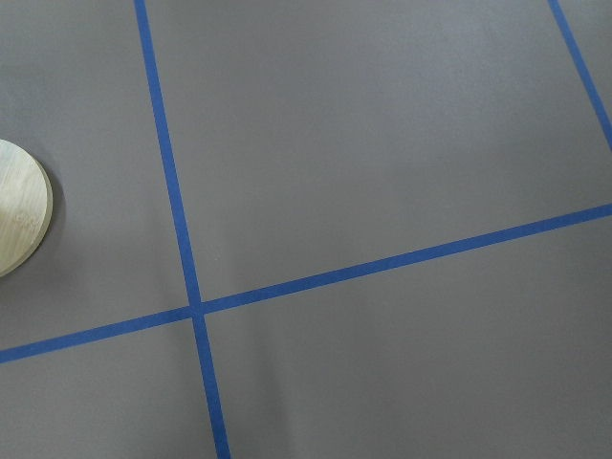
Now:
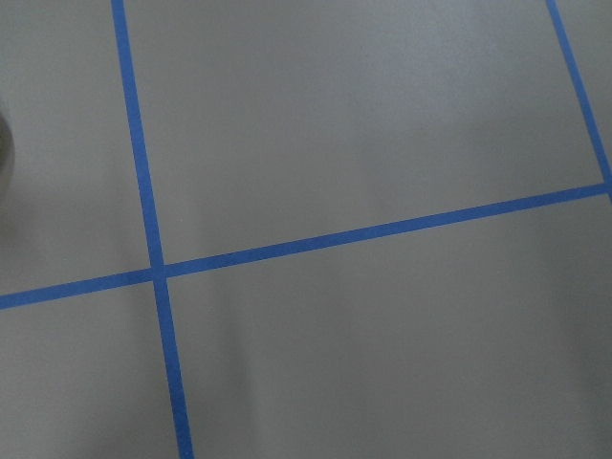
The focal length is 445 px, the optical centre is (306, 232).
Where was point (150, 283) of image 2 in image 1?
[189, 320]
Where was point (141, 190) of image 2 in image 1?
[178, 233]
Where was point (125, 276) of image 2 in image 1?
[167, 314]
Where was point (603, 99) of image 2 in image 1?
out of view
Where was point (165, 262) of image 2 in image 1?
[203, 299]
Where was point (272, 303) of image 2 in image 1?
[303, 334]
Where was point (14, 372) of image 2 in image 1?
[71, 407]
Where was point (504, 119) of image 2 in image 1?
[522, 142]
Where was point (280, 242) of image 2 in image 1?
[308, 275]
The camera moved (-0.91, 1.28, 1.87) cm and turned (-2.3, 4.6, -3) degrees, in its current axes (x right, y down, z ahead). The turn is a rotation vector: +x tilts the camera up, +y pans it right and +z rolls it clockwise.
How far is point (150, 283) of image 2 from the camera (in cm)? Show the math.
Same point in image 1: (189, 320)
Lens distortion: small
Without the rotation = (189, 320) rotated by (2.3, -4.6, 3) degrees = (147, 296)
Parallax in y = 296 - 283 = 13 px
Pixels from centre = 296 - 232 = 64 px
Depth = (focal length · move down - pixels from centre · move ahead) / parallax = (445 · 1.28 - 64 · 1.87) / 13 = (569.6 - 119.68) / 13 = 449.92 / 13 = 34.6 cm
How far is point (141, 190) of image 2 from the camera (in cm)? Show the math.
Same point in image 1: (178, 233)
Lens distortion: small
Without the rotation = (178, 233) rotated by (2.3, -4.6, 3) degrees = (139, 207)
Parallax in y = 207 - 190 = 17 px
Pixels from centre = 207 - 232 = -25 px
Depth = (focal length · move down - pixels from centre · move ahead) / parallax = (445 · 1.28 - (-25) · 1.87) / 17 = (569.6 - (-46.75)) / 17 = 616.35 / 17 = 36.3 cm
